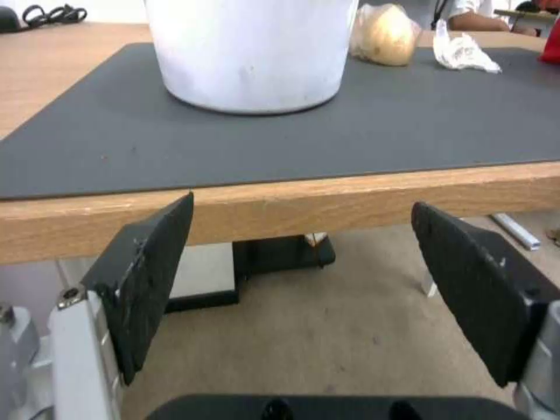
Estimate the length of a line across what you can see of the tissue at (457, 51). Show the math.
True size ≈ 9.4 cm
Edges: (434, 37), (493, 73)
Apparent size = √((493 − 434)² + (73 − 37)²) = 69 px
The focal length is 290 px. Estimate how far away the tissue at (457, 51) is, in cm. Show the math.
Distance from the camera = focal length × true size / apparent size = 290 × 9.4 / 69 = 39.5 cm
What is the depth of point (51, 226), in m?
0.147
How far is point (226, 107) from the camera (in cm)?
24.1
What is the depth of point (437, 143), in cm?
21.8
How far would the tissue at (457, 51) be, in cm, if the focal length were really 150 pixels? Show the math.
Distance from the camera = focal length × true size / apparent size = 150 × 9.4 / 69 = 20.4 cm
